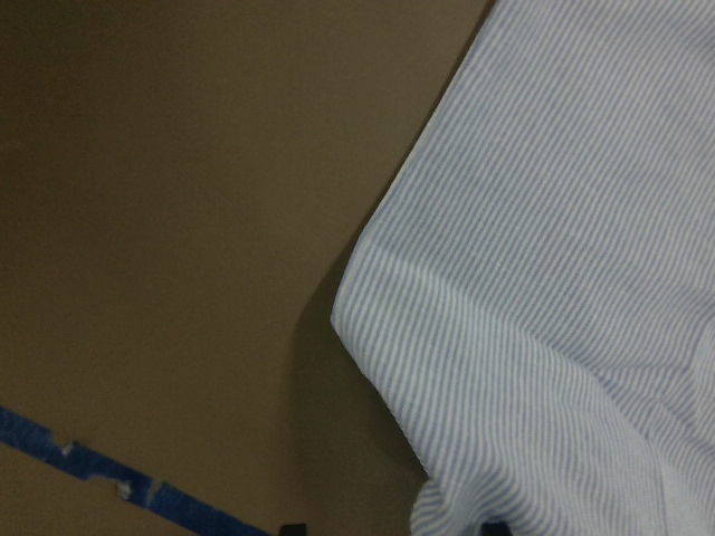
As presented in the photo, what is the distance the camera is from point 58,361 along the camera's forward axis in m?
0.17

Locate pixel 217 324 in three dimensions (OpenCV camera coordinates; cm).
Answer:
(-4.7, 1.8, 17.3)

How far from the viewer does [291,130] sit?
0.17 metres

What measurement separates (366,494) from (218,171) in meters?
0.12

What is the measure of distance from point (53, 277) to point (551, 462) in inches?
6.84

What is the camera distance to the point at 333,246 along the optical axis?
0.584ft

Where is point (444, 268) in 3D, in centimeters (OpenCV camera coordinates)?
(3.0, -0.1, 18.4)

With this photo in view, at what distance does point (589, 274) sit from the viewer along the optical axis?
0.632ft

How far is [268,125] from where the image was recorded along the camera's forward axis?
0.565 ft

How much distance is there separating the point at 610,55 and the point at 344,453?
174 mm

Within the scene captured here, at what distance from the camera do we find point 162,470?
173 mm

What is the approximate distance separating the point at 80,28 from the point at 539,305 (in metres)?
0.18

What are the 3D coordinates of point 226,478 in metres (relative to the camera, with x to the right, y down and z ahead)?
(-0.045, 0.070, 0.176)

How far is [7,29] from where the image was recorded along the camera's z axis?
15.8cm

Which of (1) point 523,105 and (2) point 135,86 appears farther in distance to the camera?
(1) point 523,105

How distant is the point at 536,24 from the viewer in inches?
7.28

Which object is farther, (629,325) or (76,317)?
(629,325)

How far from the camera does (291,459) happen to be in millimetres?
180

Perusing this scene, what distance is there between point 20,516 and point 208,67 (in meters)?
0.16

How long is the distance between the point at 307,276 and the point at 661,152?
0.14 metres

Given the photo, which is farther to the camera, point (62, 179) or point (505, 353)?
point (505, 353)
